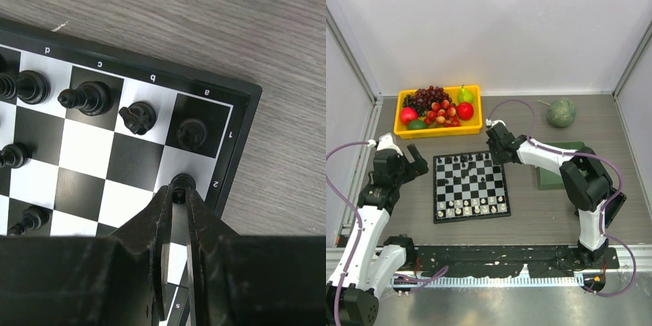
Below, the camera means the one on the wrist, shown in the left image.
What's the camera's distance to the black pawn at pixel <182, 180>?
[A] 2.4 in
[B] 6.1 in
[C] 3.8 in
B
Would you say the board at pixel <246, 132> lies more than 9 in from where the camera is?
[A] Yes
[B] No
B
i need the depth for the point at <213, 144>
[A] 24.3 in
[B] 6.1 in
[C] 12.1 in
B
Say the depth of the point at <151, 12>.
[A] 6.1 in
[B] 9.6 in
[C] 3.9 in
A
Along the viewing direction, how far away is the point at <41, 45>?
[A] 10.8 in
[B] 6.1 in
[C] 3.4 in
B
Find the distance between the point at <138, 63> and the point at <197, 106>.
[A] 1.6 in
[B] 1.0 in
A
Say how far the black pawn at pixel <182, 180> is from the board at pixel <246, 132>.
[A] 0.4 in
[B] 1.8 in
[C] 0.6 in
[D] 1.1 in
B
